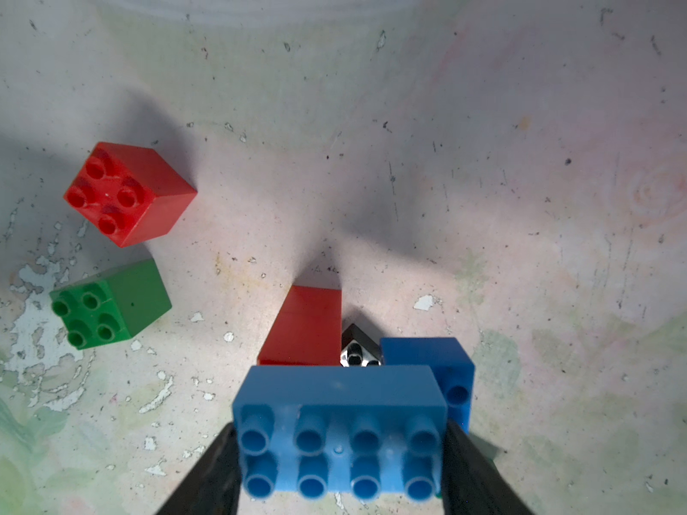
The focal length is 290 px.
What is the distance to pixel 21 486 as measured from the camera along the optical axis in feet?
0.718

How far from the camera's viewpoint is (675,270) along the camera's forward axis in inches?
7.22

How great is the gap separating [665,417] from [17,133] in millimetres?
450

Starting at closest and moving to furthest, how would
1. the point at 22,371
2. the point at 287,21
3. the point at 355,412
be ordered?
1. the point at 355,412
2. the point at 287,21
3. the point at 22,371

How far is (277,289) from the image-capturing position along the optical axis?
18.4 centimetres

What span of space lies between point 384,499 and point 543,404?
0.136m

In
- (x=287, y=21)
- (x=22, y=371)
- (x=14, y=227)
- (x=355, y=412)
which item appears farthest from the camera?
(x=22, y=371)

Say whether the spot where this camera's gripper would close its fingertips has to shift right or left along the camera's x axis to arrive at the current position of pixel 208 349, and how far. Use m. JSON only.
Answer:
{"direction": "left", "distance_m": 0.089}

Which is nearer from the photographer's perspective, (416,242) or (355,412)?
(355,412)

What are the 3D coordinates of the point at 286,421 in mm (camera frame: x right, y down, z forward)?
(-16, 41, 77)

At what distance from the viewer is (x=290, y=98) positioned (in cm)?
16.1

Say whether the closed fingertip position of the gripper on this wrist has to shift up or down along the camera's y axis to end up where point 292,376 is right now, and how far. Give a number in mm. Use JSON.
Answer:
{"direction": "up", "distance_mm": 21}

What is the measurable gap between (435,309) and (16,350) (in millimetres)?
288

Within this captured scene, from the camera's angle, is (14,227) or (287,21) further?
(14,227)

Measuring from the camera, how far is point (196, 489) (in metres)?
0.064

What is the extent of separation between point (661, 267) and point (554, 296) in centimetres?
6.4

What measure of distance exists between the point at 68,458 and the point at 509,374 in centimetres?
33.4

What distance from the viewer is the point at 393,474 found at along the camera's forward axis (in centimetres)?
8.0

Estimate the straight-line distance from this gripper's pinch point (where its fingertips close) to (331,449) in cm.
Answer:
1.7

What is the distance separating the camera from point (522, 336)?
19.2 cm

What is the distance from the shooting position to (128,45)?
0.155m

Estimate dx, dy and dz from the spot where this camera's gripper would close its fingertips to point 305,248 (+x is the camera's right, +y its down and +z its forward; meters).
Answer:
(-0.021, -0.058, 0.085)

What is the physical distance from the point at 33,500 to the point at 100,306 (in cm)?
22.3

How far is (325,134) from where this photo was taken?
16.5 cm

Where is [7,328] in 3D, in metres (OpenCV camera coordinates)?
(-0.230, 0.045, 0.188)

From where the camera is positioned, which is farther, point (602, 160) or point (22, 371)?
point (22, 371)

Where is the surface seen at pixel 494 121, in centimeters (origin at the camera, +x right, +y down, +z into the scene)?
(8.2, -6.9, 16.4)
